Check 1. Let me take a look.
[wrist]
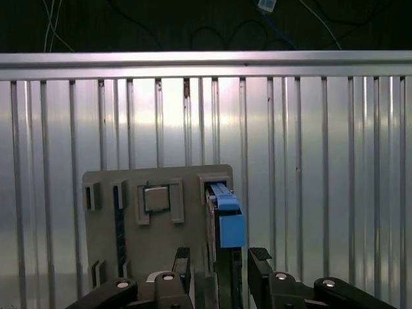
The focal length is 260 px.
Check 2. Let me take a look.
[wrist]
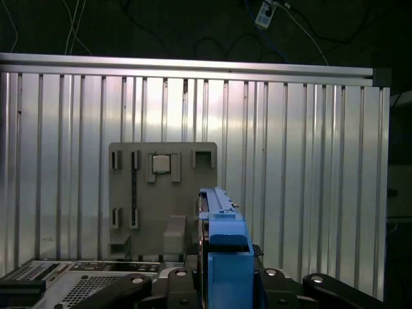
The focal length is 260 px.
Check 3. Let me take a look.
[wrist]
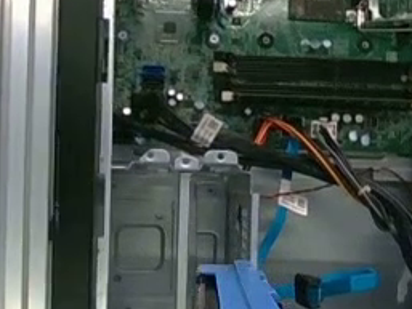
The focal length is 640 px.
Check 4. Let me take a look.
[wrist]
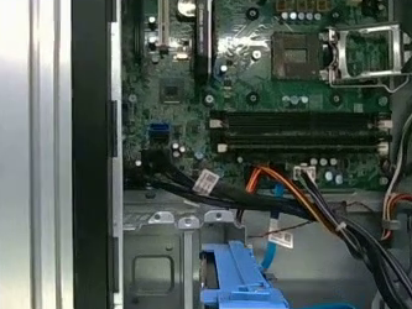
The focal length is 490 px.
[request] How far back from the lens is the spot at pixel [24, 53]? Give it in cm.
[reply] around 44.7 cm
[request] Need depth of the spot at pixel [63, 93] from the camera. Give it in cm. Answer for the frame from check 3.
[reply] around 30.8 cm
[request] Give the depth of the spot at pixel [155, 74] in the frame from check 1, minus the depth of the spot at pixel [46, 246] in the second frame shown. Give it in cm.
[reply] -12.6 cm
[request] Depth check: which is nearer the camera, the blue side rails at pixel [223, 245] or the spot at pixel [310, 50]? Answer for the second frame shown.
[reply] the blue side rails at pixel [223, 245]
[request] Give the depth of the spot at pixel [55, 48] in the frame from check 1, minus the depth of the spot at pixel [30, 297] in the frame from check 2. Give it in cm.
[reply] 82.1 cm
